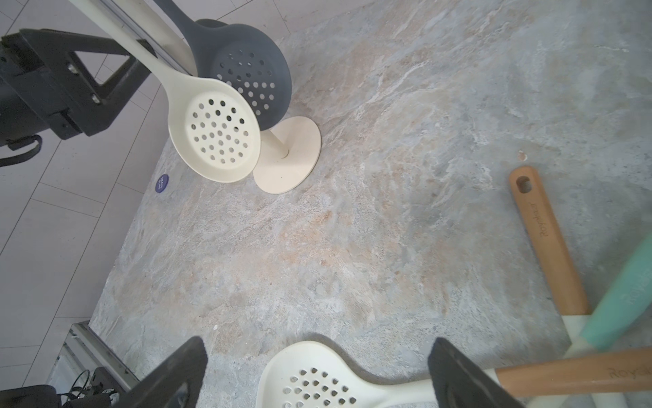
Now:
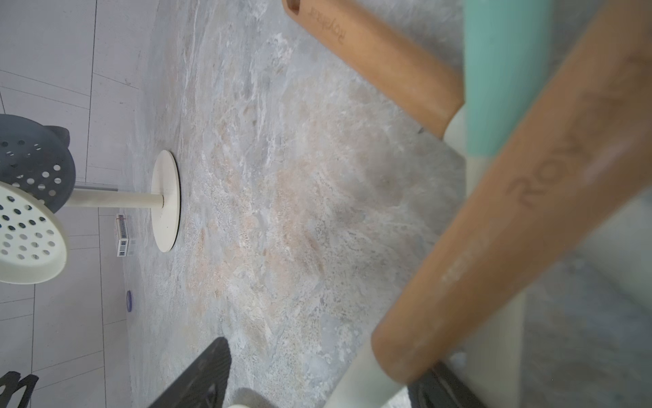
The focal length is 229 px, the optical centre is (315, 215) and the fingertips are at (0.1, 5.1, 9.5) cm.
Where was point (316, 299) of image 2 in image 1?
[430, 325]
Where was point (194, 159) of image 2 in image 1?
[349, 159]
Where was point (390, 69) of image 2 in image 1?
[560, 272]
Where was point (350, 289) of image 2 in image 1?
[461, 335]
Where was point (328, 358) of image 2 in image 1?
[421, 357]
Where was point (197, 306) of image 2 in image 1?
[289, 256]
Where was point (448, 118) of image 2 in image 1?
[574, 312]
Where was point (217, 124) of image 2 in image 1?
[393, 161]
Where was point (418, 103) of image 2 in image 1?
[564, 295]
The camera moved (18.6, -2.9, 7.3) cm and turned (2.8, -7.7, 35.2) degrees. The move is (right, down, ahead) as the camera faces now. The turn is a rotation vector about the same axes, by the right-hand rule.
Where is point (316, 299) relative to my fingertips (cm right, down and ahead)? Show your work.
Same point in image 1: (430, 325)
Lens distortion: small
Without the rotation = (430, 325) rotated by (-2.8, 7.7, -35.2) degrees = (525, 243)
Shift in x = 525 - 316 = 209 px
Pixels from centre = 525 - 315 = 210 px
Depth = (focal length * move right - pixels from centre * move ahead) / shift = (229 * 18.6 - 210 * 7.3) / 209 = (4259.4 - 1533) / 209 = 2726.4 / 209 = 13.0 cm
Right of the camera: about 0.1 cm
Down from the camera: about 4.5 cm
Offset = (right, down, depth) - fingertips = (0.1, 4.5, 13.0) - (0.1, 5.1, 9.5) = (0.0, -0.6, 3.5) cm
Between the fingers? no
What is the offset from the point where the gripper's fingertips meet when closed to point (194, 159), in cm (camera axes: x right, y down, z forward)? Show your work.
Same point in image 1: (349, 159)
Lens distortion: small
Without the rotation = (349, 159) rotated by (-2.8, 7.7, -35.2) degrees = (343, 151)
Shift in x = 343 - 194 = 149 px
Pixels from centre = 343 - 315 = 28 px
Depth = (focal length * move right - pixels from centre * move ahead) / shift = (229 * 18.6 - 28 * 7.3) / 149 = (4259.4 - 204.4) / 149 = 4055 / 149 = 27.2 cm
Right of the camera: about -14.4 cm
Down from the camera: about -6.3 cm
Offset = (right, down, depth) - fingertips = (-14.4, -6.3, 27.2) - (0.1, 5.1, 9.5) = (-14.5, -11.4, 17.7) cm
Between the fingers? no
